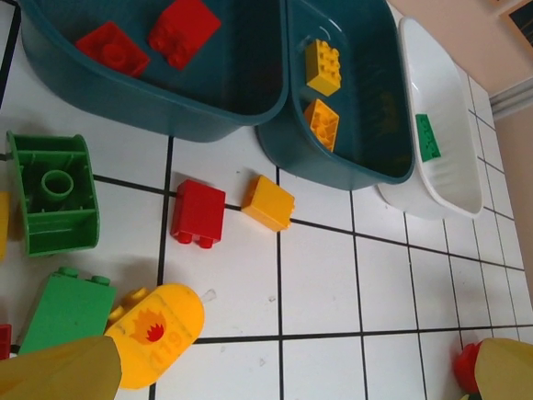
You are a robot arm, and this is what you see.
As a shutter curtain closes across the frame starting from the left, which is hidden last, the red brick at (199, 211) or the hollow green brick at (55, 193)?
Options: the hollow green brick | the red brick
Answer: the red brick
To stop the red brick at (199, 211) from being pushed sideways into the hollow green brick at (55, 193), which side of the red brick at (199, 211) should a stopper go on, left or right, as the camera sees it?
Options: right | left
Answer: left
If a robot cleared objects in order of distance from the camera, farthest first, would the orange brick at (270, 201) be cleared before the hollow green brick at (55, 193)?
Options: no | yes
Answer: yes
If they were matching objects, which would take up fewer pixels in this wrist-camera shot, the red brick at (199, 211) or the hollow green brick at (55, 193)?
Options: the hollow green brick | the red brick
Answer: the red brick
